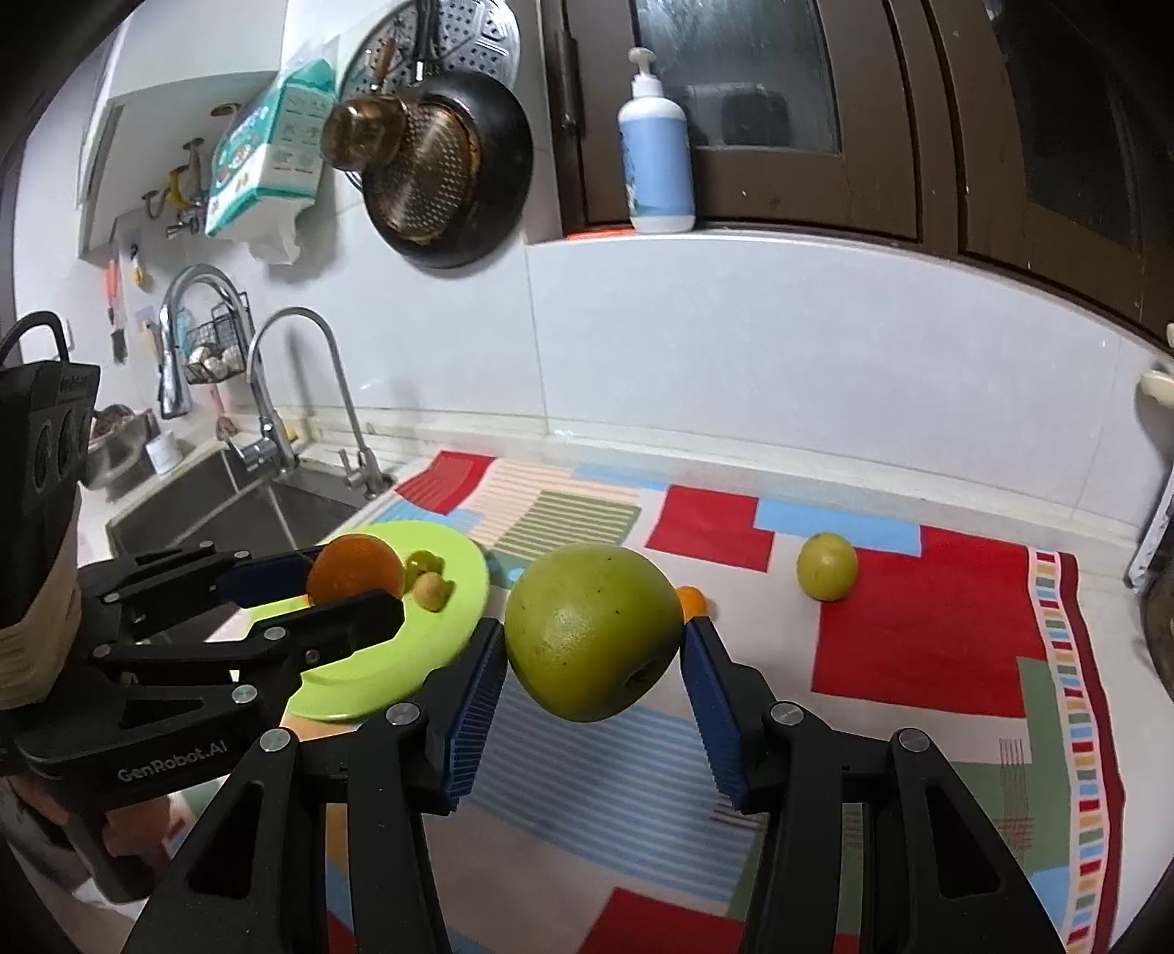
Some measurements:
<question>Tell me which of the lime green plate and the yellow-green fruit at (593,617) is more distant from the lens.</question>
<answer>The lime green plate.</answer>
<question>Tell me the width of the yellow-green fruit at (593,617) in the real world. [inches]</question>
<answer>1.8 inches.</answer>
